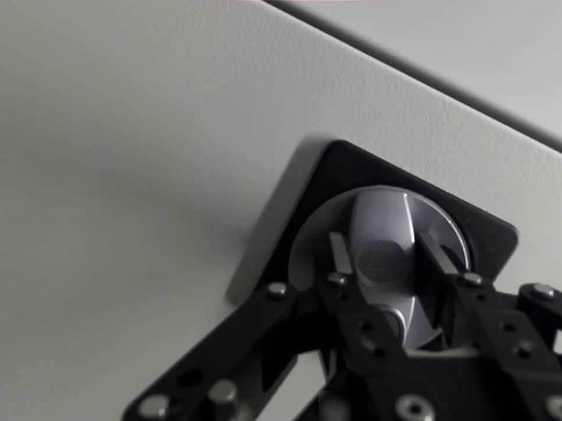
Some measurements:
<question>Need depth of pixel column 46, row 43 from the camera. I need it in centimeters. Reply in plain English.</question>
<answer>Measured from the camera, pixel column 46, row 43 is 17.3 cm away.</answer>
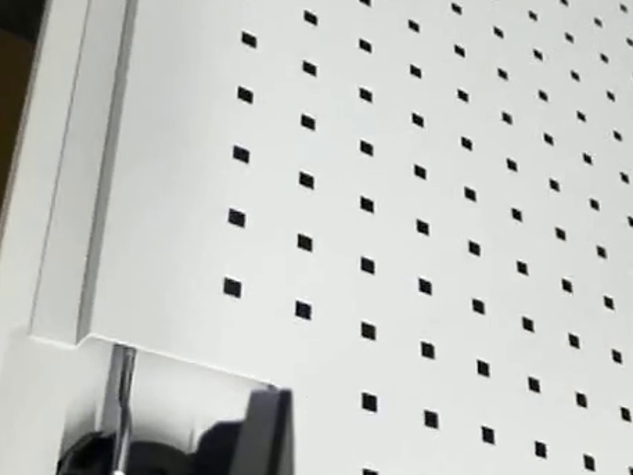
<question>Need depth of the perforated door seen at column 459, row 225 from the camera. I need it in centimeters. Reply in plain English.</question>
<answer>Measured from the camera, the perforated door seen at column 459, row 225 is 53.8 cm away.</answer>
